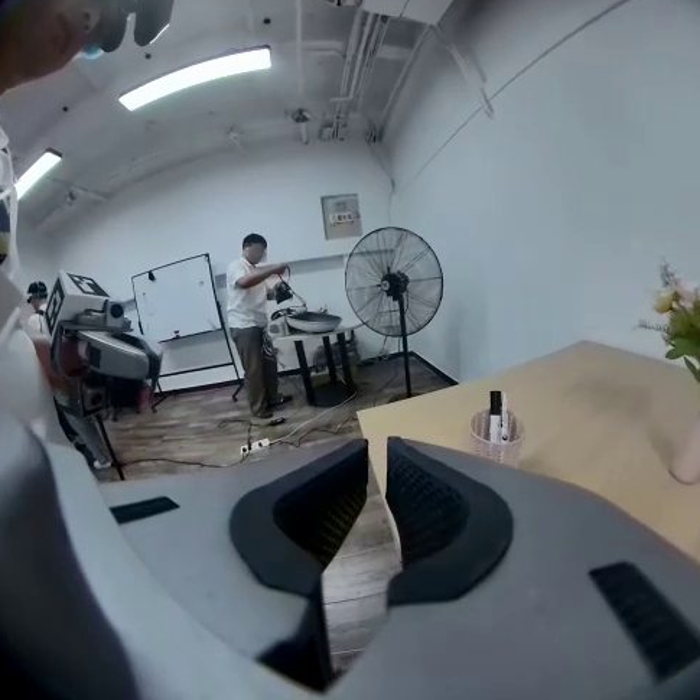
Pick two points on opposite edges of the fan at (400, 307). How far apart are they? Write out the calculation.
Real size ≈ 63.1 cm
Edge pixels: (369, 327), (442, 282)
Apparent size = √((442 − 369)² + (327 − 282)²) = 86 px
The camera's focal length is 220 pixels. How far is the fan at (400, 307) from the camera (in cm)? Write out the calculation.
Distance = focal length × real size / apparent size = 220 × 63.1 / 86 = 161.4 cm
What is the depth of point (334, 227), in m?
2.538
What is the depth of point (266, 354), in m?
1.879
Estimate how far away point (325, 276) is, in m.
2.637
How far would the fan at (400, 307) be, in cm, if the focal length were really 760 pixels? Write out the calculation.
Distance = focal length × real size / apparent size = 760 × 63.1 / 86 = 557.6 cm
